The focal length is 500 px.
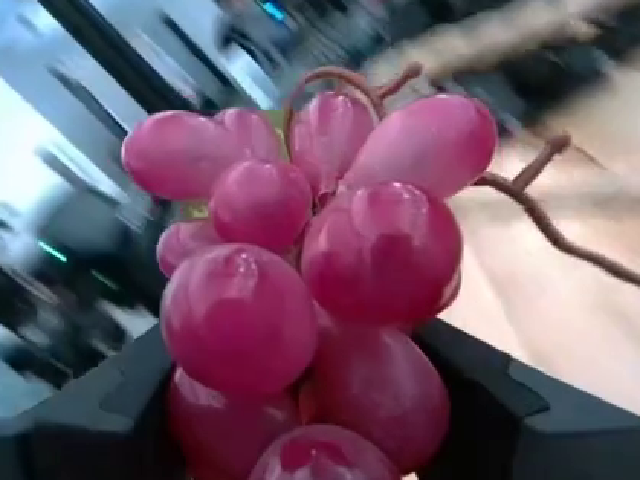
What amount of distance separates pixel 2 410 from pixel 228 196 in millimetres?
2406

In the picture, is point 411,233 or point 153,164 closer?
point 411,233

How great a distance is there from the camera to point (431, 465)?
8.8 centimetres

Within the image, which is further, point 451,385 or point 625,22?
point 625,22

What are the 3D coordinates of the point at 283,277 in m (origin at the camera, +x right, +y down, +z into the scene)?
(-0.005, 0.005, 0.069)

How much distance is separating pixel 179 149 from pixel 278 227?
0.090 feet

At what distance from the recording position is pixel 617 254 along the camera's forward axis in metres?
0.418

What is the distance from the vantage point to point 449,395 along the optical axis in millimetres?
80

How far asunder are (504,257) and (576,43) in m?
0.276

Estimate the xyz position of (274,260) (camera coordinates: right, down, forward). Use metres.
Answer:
(-0.007, 0.003, 0.070)

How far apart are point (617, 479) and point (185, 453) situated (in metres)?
0.056

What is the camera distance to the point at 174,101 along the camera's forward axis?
59.1 centimetres

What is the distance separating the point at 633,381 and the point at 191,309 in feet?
1.177

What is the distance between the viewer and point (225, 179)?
8.1cm

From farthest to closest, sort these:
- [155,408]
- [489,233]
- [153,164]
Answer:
[489,233], [153,164], [155,408]

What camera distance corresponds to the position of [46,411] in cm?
5.3

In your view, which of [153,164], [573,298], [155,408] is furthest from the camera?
[573,298]

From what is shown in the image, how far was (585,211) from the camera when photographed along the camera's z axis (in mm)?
466

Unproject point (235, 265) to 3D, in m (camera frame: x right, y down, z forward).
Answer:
(-0.012, 0.003, 0.067)

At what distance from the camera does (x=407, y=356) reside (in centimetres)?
7.6

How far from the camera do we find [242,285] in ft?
0.215

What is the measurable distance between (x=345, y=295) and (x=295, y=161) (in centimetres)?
3.4

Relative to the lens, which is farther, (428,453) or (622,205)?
(622,205)
